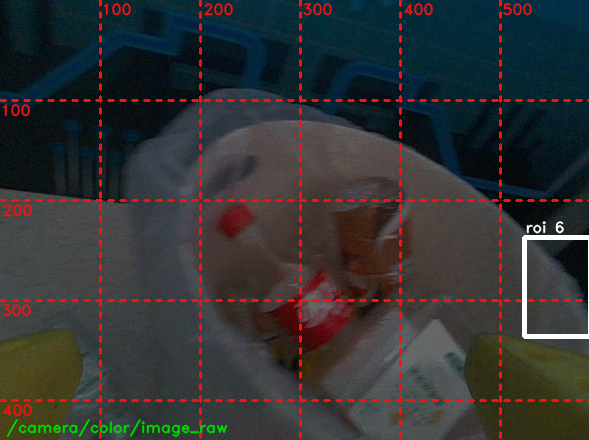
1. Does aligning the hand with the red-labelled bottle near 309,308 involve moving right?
Yes.
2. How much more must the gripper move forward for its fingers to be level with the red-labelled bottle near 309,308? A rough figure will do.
17 cm.
